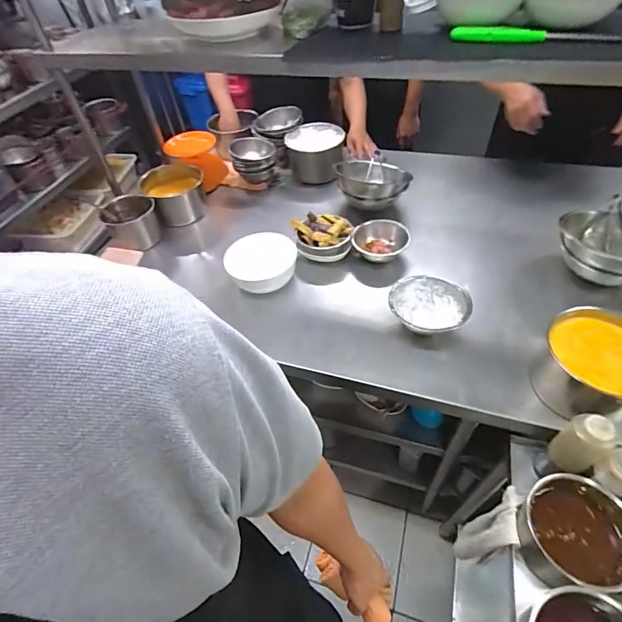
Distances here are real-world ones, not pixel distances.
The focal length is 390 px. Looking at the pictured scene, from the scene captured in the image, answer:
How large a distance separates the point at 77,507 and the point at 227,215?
49.89 inches

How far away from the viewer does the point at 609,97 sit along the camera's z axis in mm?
1149

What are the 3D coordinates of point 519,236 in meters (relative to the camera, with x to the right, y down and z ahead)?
(0.593, -0.211, 1.102)

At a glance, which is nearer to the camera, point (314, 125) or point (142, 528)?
point (142, 528)

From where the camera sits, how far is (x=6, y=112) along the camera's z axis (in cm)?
136.2

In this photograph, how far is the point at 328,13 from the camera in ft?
2.596

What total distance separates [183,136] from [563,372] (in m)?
1.315

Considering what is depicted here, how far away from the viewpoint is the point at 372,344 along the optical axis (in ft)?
2.924

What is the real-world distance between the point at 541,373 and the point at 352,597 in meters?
0.532

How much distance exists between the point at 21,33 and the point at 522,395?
7.055ft

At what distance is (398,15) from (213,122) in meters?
1.006

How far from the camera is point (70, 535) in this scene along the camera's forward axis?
0.443ft

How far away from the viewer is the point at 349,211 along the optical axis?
1.228 meters

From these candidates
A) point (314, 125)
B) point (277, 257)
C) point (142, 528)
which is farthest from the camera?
point (314, 125)

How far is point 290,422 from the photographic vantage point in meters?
0.270

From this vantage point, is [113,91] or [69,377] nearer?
[69,377]

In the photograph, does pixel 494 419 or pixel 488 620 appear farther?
pixel 488 620

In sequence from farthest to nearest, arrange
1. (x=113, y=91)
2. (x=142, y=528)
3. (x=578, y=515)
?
1. (x=113, y=91)
2. (x=578, y=515)
3. (x=142, y=528)

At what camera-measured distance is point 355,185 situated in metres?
1.129

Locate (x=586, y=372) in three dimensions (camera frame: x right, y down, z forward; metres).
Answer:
(0.490, 0.109, 0.689)

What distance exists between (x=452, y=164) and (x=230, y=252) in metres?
0.869

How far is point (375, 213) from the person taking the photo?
46.97 inches

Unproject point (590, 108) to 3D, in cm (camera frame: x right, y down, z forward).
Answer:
(86.7, -62.8, 119.9)
